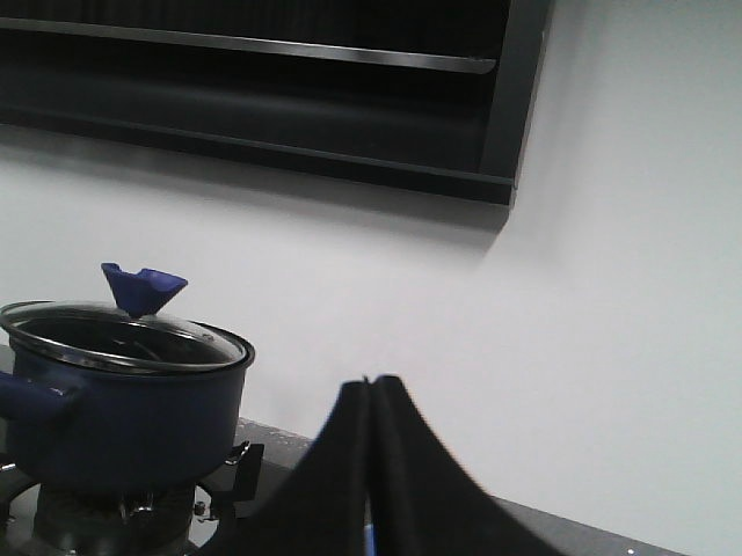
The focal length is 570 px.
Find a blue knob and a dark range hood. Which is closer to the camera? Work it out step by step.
Blue knob: at (143, 286), depth ≈ 40.9 cm
Dark range hood: at (268, 81), depth ≈ 65.3 cm
Depths: 40.9 < 65.3
Closer: blue knob
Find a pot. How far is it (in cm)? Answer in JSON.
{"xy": [122, 410], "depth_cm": 35.7}
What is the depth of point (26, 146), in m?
0.816
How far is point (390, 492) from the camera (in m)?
0.077
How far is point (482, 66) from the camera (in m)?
0.534
